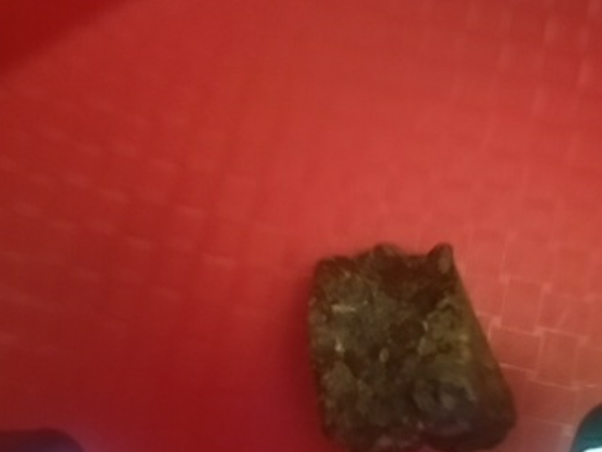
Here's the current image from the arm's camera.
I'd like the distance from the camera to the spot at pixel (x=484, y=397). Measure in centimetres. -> 9.0 cm or so.
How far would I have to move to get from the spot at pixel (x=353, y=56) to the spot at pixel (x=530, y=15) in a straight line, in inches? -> They're about 1.5 in apart.
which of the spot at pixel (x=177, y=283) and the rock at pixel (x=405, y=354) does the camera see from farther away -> That would be the spot at pixel (x=177, y=283).
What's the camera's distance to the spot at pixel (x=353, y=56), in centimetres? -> Its depth is about 12.8 cm.
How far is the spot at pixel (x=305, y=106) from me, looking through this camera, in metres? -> 0.126 m from the camera.
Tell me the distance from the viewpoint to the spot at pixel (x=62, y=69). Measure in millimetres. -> Roughly 131 mm from the viewpoint.
